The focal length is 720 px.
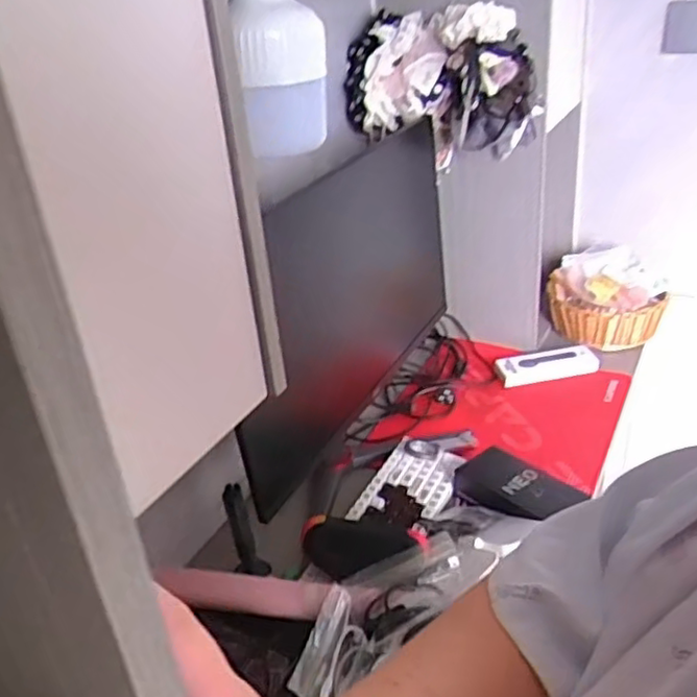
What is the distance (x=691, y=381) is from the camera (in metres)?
1.30

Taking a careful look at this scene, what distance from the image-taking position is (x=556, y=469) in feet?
3.68

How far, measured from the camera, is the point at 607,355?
1.41 meters

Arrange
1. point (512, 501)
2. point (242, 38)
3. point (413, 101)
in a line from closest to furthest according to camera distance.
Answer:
point (242, 38) < point (512, 501) < point (413, 101)

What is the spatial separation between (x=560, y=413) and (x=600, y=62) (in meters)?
0.63

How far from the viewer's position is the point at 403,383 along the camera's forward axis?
1411 millimetres

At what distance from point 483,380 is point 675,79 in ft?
2.04

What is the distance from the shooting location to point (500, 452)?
110.6 cm

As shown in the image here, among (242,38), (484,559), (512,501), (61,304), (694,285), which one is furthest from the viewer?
(694,285)

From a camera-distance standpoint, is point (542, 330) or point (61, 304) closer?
point (61, 304)

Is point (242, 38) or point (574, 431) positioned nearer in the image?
point (242, 38)

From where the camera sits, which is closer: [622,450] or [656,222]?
[622,450]

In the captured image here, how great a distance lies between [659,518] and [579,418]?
3.114 ft

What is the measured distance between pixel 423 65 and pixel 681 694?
1.05 m

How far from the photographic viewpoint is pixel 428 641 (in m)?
0.37

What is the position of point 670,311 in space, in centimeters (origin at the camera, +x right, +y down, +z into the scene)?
(60.0, -6.9, 133.6)

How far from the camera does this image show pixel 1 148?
0.456 feet

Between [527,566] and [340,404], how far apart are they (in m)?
1.21

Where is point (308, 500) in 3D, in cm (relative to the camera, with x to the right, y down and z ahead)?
(-6.5, 24.5, 115.6)

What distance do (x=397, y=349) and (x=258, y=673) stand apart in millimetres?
847

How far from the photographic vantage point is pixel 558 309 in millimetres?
1411

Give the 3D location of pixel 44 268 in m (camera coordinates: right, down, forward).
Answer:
(-0.065, -0.017, 0.152)

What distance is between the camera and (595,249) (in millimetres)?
1436
